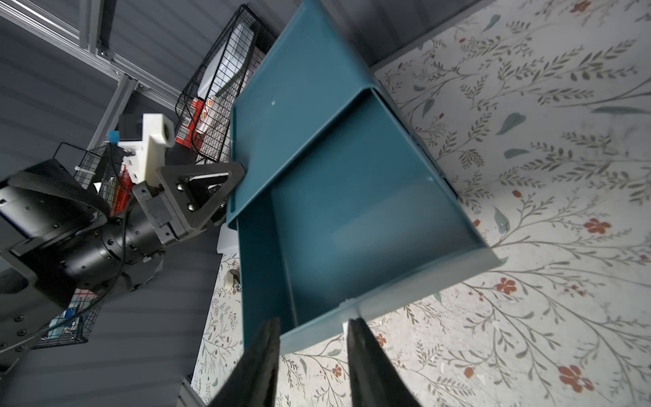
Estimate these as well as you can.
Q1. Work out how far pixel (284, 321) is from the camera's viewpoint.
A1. It's about 222 mm away.

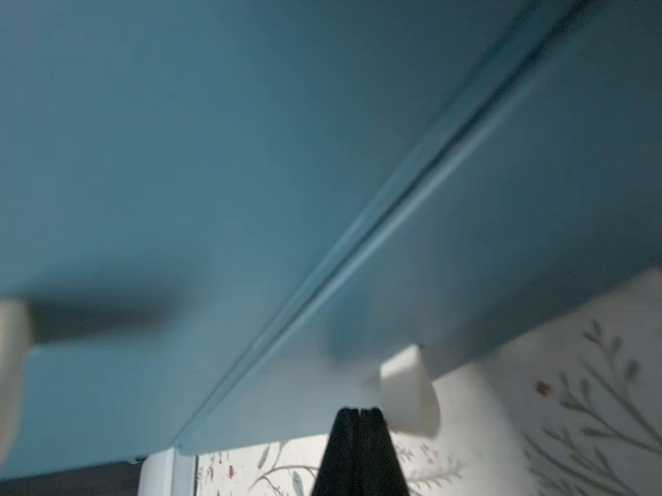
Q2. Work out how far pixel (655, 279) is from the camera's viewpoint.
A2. It's about 67 mm away.

